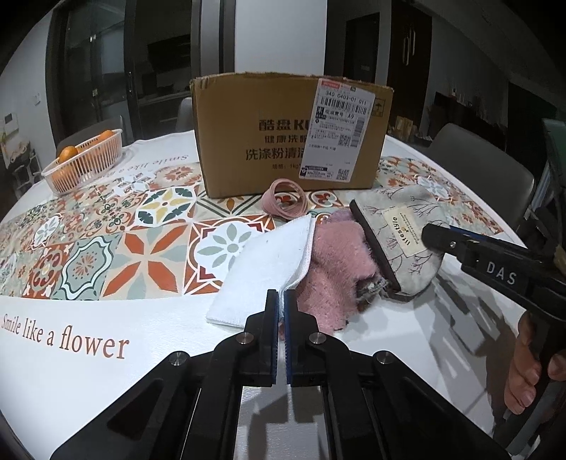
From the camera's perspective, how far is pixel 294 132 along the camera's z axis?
0.723 feet

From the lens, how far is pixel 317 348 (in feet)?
0.239

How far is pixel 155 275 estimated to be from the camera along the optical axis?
17.3 cm

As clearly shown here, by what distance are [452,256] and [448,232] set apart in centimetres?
11.0

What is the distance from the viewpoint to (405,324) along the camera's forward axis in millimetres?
144

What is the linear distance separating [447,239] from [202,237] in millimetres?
221

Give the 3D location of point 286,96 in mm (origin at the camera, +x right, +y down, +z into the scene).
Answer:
(6, -149, 190)

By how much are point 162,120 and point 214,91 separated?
335.8 centimetres

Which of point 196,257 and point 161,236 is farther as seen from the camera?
point 161,236

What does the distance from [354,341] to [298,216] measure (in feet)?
0.458

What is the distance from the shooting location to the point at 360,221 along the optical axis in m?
0.169

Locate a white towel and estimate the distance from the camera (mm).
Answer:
(261, 276), 146 mm

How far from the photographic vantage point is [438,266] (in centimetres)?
14.8

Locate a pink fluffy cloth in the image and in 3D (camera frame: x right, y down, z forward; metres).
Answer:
(336,269), at (0.035, 0.018, 0.132)

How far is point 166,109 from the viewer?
8.110ft

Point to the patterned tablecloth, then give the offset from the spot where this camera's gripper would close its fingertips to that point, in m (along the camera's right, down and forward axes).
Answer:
(106,226), offset (-0.234, -0.054, 0.093)

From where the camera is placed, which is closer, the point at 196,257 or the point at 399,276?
the point at 399,276

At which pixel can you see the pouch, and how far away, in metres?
(403, 240), 0.157 metres

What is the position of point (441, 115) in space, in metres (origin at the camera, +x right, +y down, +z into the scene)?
(1.993, -1.552, 1.803)

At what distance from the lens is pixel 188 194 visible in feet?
0.907

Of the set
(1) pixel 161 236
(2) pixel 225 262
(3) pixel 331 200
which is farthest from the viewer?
(3) pixel 331 200

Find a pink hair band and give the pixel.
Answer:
[284, 201]

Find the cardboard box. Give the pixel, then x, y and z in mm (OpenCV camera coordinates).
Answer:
(283, 134), at (3, -117, 220)
